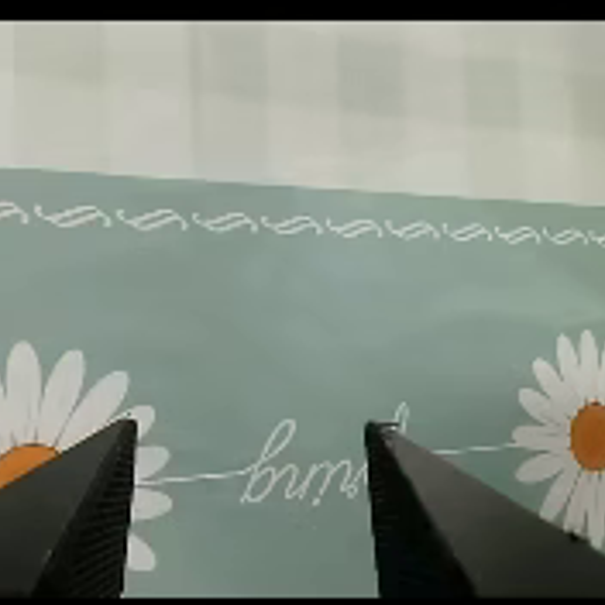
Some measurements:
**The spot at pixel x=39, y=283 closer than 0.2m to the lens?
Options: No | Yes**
No

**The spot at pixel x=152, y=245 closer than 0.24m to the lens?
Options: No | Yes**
No

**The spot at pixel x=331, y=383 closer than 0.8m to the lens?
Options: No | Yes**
Yes

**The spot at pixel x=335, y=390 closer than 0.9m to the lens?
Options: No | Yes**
Yes

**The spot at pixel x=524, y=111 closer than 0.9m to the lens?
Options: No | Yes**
Yes

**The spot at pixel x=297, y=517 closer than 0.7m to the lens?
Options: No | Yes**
Yes

